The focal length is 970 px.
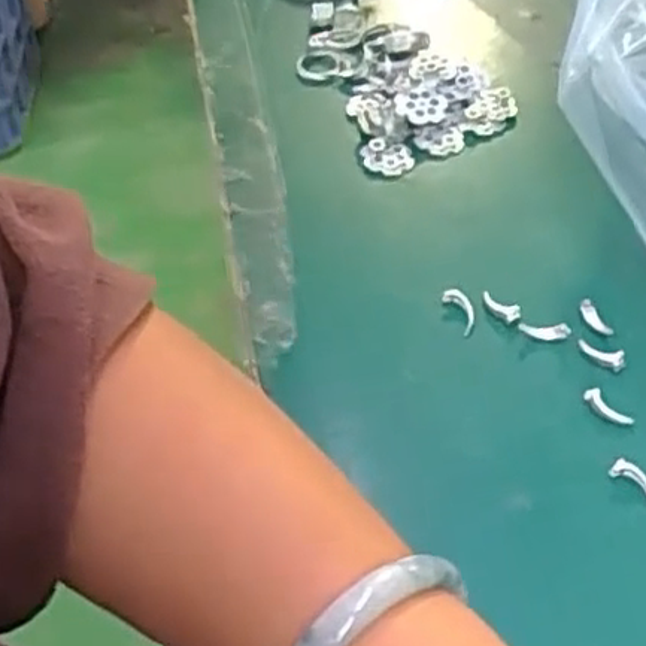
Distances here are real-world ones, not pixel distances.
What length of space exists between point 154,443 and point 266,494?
0.034m

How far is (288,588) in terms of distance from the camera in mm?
261

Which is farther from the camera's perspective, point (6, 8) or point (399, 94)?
point (6, 8)

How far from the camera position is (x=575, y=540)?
34.5cm

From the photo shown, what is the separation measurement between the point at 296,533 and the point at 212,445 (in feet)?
0.110

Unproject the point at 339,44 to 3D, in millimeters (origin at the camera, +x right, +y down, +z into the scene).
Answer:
(9, -158, 538)

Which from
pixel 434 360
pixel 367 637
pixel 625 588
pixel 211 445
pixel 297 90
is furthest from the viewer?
pixel 297 90

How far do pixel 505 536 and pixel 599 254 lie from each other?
0.143 m

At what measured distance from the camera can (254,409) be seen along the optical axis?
0.952 feet

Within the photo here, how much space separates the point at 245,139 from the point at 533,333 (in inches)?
7.30

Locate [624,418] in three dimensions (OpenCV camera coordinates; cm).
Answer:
(11.8, 3.7, 37.7)

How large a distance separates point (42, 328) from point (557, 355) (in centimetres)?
21.8

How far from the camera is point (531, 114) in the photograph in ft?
1.649

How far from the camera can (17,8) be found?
1630 millimetres

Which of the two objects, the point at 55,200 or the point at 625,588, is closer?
the point at 55,200

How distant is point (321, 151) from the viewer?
1.618 feet

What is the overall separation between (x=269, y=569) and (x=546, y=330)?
0.624ft

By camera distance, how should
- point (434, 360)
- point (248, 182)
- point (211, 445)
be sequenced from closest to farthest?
point (211, 445) → point (434, 360) → point (248, 182)

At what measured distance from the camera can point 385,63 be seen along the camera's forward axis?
20.53 inches

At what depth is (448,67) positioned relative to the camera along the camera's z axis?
501 mm

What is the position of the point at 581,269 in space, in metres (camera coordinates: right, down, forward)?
(0.113, -0.024, 0.419)

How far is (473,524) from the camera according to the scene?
348 millimetres

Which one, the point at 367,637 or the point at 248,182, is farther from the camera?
the point at 248,182
